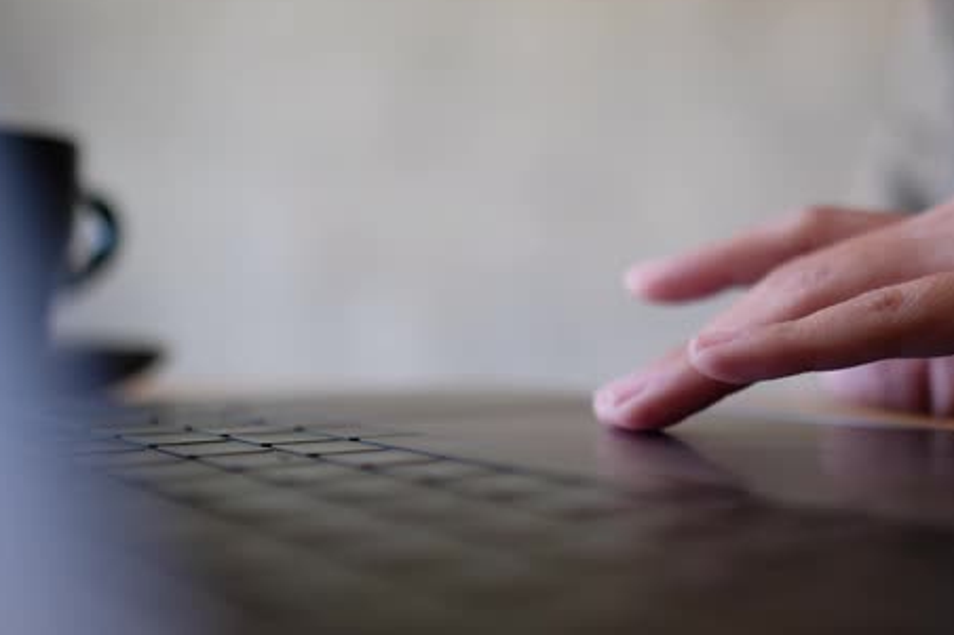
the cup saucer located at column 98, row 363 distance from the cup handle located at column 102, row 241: 0.077 m
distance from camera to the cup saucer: 0.599 m
